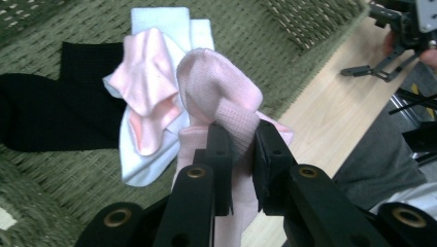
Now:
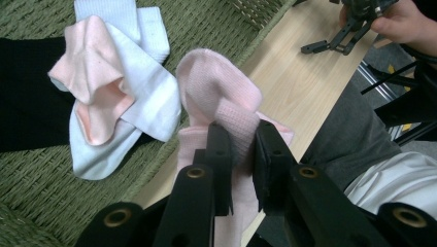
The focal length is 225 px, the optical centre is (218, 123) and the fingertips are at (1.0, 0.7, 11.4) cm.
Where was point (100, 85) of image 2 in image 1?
[159, 100]
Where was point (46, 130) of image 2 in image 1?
[95, 133]
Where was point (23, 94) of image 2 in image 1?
[80, 97]
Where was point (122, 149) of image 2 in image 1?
[163, 159]
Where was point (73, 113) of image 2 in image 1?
[125, 121]
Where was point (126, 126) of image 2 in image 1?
[171, 136]
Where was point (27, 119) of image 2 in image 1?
[80, 122]
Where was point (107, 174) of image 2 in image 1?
[149, 182]
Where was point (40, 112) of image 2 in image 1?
[93, 116]
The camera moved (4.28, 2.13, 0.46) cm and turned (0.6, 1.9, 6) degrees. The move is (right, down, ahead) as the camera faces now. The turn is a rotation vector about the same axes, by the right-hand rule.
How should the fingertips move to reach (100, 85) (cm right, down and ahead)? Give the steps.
Same point in image 1: (159, 100)
Lens distortion: small
Corrected for the turn = (159, 100) rotated by (-0.6, -1.9, -6) degrees = (149, 109)
Parallax in x = 149 - 100 = 49 px
Pixels from centre = 149 - 218 = -69 px
Depth = (focal length * move right - pixels from centre * move ahead) / parallax = (225 * 4.28 - (-69) * 0.46) / 49 = (963 - (-31.74)) / 49 = 994.74 / 49 = 20.3 cm
Right of the camera ~ -10.8 cm
Down from the camera ~ -3.5 cm
From the fingertips = (right, down, depth) - fingertips = (-10.8, -3.5, 20.3) - (1.0, 0.7, 11.4) = (-11.8, -4.2, 8.9) cm
Would the fingertips close on that exact spot? no
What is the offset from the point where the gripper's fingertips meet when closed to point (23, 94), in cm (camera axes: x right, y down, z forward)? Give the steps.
Same point in image 1: (80, 97)
Lens distortion: small
Corrected for the turn = (80, 97) rotated by (-0.6, -1.9, -6) degrees = (68, 114)
Parallax in x = 68 - 23 = 45 px
Pixels from centre = 68 - 218 = -150 px
Depth = (focal length * move right - pixels from centre * move ahead) / parallax = (225 * 4.28 - (-150) * 0.46) / 45 = (963 - (-69)) / 45 = 1032 / 45 = 22.9 cm
Right of the camera ~ -20.2 cm
Down from the camera ~ -3.1 cm
From the fingertips = (right, down, depth) - fingertips = (-20.2, -3.1, 22.9) - (1.0, 0.7, 11.4) = (-21.2, -3.8, 11.5) cm
Would the fingertips close on that exact spot? no
